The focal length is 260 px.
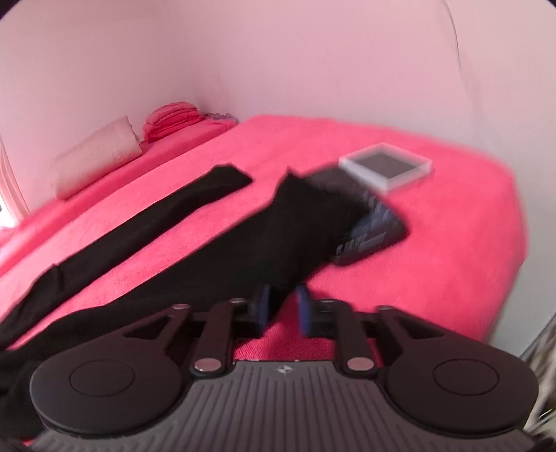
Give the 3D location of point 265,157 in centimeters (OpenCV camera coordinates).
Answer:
(-2.5, -11.7, 43.2)

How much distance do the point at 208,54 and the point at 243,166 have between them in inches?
39.16

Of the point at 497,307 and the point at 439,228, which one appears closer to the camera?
the point at 497,307

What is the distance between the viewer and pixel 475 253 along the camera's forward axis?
170 mm

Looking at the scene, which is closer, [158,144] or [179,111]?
[158,144]

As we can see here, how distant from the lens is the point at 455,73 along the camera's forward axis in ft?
1.075

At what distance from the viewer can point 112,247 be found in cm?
30.2

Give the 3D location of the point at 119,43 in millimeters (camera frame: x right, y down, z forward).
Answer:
(-1027, -1159, 1102)

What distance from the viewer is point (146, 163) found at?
37.68 inches

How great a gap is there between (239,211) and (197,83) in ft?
4.555

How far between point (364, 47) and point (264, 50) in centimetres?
40.3

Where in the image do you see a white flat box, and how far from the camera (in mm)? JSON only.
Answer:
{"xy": [385, 165], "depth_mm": 295}

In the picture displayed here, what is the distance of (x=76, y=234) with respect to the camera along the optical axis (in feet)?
1.449

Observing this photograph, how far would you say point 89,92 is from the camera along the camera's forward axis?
1144 mm

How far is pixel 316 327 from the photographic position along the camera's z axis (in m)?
0.089

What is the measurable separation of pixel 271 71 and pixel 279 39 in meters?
0.130

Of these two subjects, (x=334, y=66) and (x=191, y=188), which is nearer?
(x=191, y=188)

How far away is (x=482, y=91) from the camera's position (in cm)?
30.3
